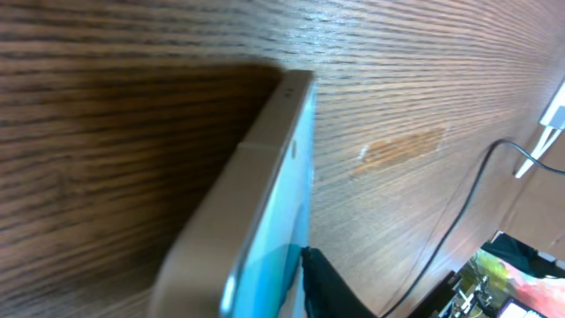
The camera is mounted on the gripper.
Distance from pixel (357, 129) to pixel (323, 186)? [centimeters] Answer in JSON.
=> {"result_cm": 2.7}
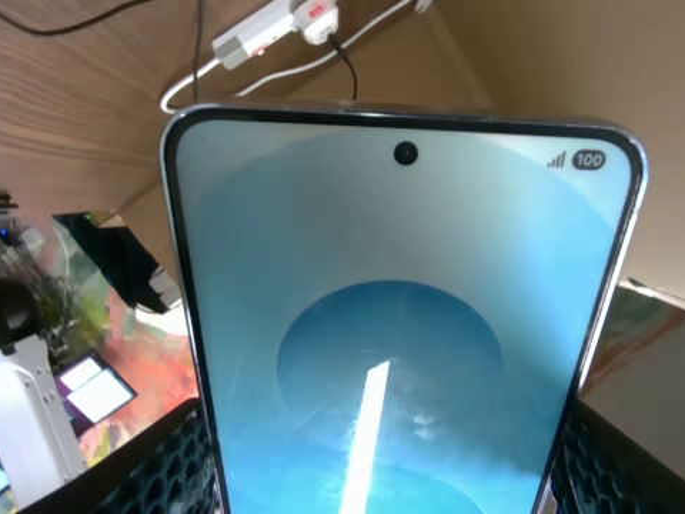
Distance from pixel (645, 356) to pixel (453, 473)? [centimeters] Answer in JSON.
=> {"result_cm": 325.2}
